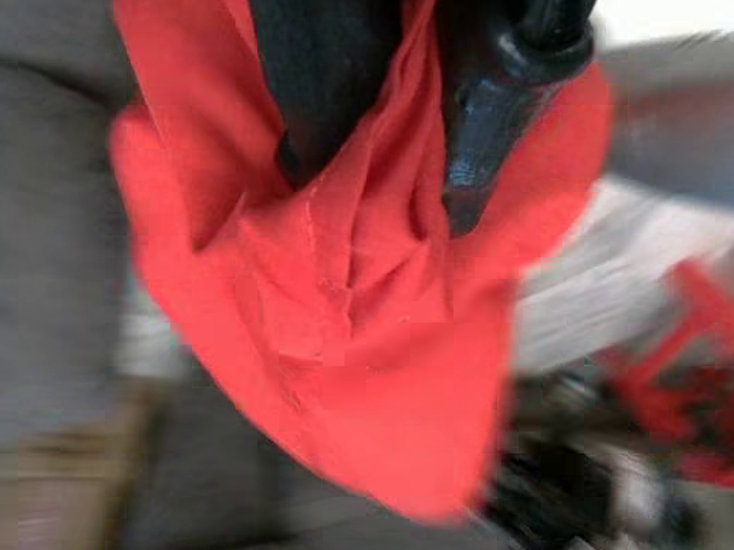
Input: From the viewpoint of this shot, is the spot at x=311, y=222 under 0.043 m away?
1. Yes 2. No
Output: 2
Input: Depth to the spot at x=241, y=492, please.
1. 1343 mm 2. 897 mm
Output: 2
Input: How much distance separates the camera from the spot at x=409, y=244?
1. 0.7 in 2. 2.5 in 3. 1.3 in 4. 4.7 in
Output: 2
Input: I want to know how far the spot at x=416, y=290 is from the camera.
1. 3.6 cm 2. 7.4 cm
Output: 2
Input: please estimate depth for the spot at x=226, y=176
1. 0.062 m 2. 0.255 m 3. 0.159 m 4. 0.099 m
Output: 4
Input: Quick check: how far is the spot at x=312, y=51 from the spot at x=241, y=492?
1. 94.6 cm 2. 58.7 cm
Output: 1
